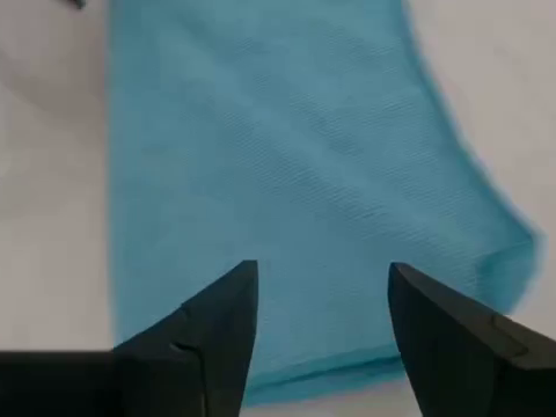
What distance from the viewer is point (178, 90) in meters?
0.256

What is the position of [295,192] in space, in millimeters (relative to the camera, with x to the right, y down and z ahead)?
(10, -9, 214)

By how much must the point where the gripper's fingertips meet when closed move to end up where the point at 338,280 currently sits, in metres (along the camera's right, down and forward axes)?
(0.017, 0.019, 0.085)

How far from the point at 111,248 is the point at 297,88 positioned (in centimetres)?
15.1

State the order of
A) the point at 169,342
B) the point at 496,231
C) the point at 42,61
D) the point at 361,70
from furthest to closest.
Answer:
the point at 42,61 → the point at 361,70 → the point at 496,231 → the point at 169,342

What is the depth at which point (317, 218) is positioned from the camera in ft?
0.678

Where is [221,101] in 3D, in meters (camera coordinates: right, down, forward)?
(-0.036, -0.070, 0.246)

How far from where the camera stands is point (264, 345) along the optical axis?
191 mm

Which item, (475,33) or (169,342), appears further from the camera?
(475,33)

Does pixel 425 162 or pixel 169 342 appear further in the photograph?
pixel 425 162

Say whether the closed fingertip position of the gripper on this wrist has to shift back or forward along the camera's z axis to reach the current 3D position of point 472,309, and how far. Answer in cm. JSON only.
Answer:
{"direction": "back", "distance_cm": 3.5}

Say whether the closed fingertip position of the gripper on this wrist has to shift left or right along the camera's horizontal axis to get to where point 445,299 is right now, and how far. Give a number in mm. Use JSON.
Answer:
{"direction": "right", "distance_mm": 21}

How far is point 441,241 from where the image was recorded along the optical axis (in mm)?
189

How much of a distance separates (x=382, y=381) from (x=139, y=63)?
257 mm

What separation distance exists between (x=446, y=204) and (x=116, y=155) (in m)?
0.206

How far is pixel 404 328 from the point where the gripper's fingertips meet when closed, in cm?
2.6

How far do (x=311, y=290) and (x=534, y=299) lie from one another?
0.108m

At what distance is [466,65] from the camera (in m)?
0.219

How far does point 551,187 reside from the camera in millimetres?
187

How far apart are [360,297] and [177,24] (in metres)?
0.229

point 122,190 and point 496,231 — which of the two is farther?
point 122,190

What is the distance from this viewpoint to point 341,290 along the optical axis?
0.191 m

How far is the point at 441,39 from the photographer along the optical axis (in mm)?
228

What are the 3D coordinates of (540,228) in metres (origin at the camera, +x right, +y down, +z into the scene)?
(0.132, 0.010, 0.182)

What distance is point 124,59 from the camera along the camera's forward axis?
27.4 cm

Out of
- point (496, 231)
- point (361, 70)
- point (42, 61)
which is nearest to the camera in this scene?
point (496, 231)

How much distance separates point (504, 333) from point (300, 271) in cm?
13.9
